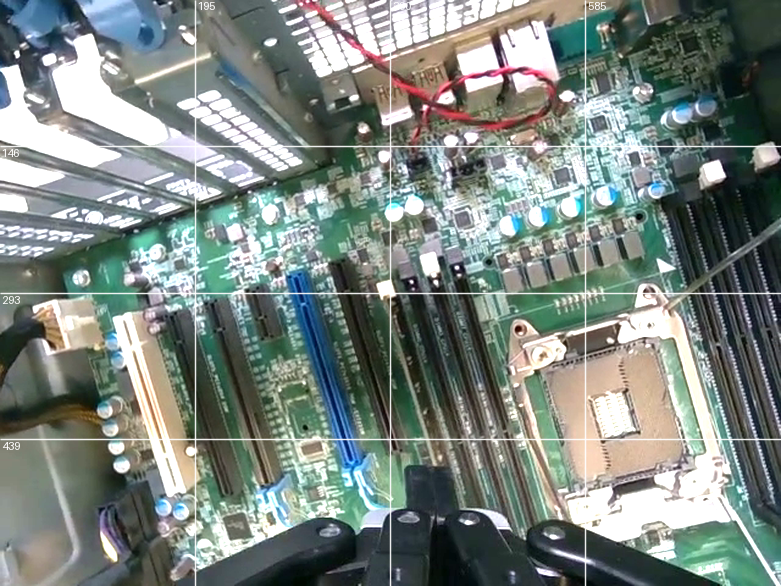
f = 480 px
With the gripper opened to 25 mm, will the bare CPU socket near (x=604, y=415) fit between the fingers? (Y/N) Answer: N
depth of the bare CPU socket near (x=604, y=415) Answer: 211 mm
